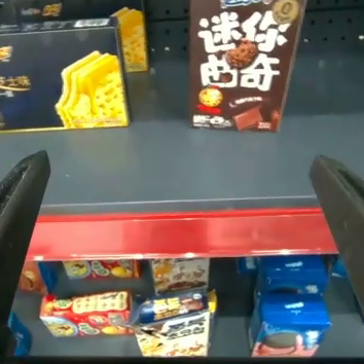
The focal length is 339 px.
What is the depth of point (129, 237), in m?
0.27
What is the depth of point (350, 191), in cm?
10.4
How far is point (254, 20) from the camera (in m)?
0.27
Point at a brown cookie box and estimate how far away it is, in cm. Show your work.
Position in the image: (248, 57)
Opposite edges: (191, 61), (292, 62)
Size in the image = sqrt((292 - 191)^2 + (62 - 61)^2) = 101 px
Actual size: about 8.7 cm
Distance = focal length * actual size / size in the image = 339 * 8.7 / 101 = 29.2 cm
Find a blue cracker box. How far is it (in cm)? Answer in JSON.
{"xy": [43, 73], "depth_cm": 32.4}
